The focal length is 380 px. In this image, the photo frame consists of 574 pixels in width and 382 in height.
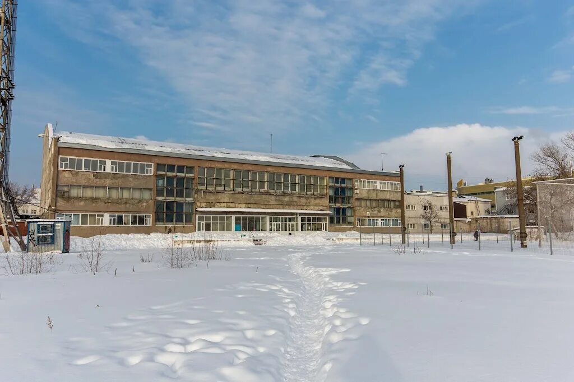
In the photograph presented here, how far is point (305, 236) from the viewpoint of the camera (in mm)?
47250

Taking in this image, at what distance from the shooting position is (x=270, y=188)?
2128 inches

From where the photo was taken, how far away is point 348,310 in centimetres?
798

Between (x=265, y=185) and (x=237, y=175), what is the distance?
4.24 metres

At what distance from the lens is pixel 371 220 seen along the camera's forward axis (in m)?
61.9

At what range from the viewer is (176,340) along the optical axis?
5656 mm

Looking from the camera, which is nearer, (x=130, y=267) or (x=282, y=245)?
(x=130, y=267)

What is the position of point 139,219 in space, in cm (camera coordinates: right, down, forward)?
(-1740, 341, 4503)

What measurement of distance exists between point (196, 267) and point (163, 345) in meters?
9.46

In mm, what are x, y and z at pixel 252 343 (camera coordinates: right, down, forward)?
(-550, 2429, 6078)

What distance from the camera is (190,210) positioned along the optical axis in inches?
1900

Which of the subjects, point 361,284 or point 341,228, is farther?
point 341,228

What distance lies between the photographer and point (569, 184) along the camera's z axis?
75.7ft

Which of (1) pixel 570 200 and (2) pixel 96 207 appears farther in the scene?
(2) pixel 96 207

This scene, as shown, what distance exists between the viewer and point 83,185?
140 ft

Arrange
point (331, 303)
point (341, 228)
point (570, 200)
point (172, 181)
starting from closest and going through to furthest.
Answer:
1. point (331, 303)
2. point (570, 200)
3. point (172, 181)
4. point (341, 228)

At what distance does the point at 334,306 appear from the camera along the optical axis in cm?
869

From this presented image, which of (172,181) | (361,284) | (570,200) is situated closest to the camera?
(361,284)

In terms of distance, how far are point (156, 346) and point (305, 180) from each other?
5193 centimetres

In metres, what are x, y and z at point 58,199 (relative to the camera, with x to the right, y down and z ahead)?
(-24.67, 0.94, 41.12)

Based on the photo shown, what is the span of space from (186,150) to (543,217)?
138ft

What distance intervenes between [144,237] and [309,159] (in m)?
34.1

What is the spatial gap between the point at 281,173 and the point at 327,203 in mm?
8795
